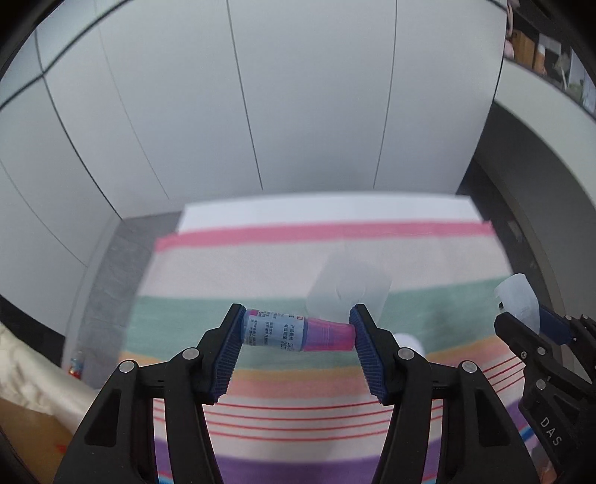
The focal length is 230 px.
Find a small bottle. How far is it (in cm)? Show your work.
Pixel: (263, 328)
Edges: (295, 351), (300, 315)
Apparent size = sqrt((300 - 295)**2 + (351 - 315)**2) = 36 px
Physical size ~ 1.8 cm
Depth = focal length * physical size / apparent size = 230 * 1.8 / 36 = 11.5 cm
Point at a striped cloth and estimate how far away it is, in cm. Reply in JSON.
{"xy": [294, 417], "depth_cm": 18.9}
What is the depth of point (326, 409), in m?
0.193
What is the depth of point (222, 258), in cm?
30.5
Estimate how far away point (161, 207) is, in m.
0.997
